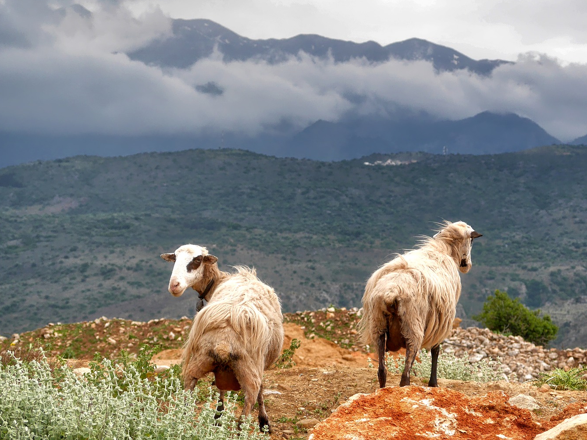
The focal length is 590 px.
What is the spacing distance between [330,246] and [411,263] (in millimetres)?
47254

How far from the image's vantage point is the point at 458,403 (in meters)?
5.64

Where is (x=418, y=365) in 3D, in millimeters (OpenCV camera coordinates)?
(2278, 2669, 10546)

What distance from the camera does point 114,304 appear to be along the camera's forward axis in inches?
1794

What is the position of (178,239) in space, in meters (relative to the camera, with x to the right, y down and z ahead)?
(-11.10, 1.96, 57.97)

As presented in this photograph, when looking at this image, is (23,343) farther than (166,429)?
Yes

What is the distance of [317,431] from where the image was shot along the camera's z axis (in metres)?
5.38

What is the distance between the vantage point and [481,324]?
2396 cm

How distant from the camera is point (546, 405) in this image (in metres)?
7.12

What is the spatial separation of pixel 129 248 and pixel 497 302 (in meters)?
40.4

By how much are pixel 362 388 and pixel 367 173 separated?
67091mm

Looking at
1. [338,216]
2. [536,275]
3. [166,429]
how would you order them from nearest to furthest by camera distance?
[166,429], [536,275], [338,216]

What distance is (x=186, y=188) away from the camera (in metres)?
74.4

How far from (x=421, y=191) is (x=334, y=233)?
1561cm

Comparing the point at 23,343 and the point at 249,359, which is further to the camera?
the point at 23,343

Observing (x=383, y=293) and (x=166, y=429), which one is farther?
(x=383, y=293)

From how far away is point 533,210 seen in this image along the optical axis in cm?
6539

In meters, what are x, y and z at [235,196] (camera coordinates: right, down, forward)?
(-7.00, -2.87, 72.21)

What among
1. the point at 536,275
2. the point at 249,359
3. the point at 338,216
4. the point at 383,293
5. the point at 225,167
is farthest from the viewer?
the point at 225,167

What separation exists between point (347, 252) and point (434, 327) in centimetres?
4567

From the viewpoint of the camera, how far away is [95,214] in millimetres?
67720

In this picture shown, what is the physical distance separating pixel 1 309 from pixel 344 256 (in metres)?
27.4

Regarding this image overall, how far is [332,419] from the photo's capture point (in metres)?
5.56
